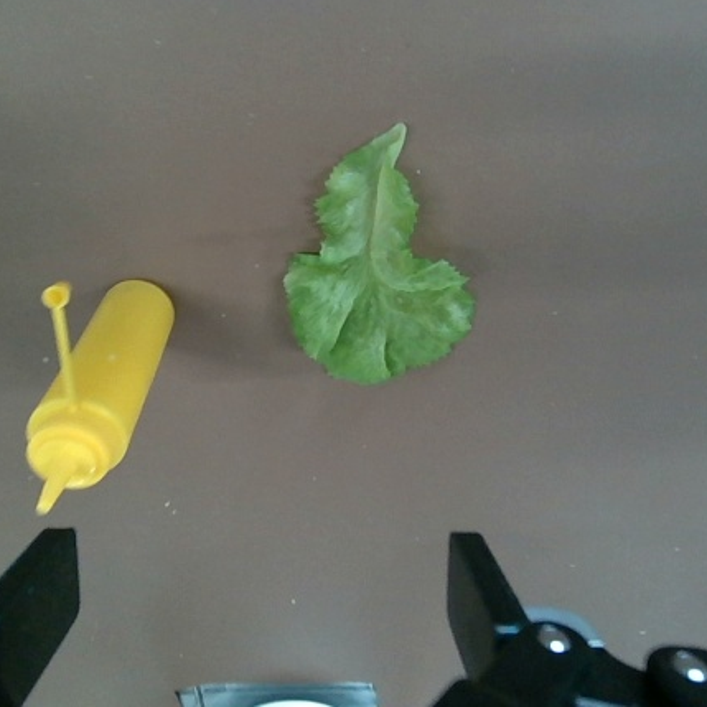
The horizontal direction the yellow squeeze bottle must move in the image to reach the green lettuce leaf is right.
In image terms, the vertical direction the green lettuce leaf must move to reach the yellow squeeze bottle is down.
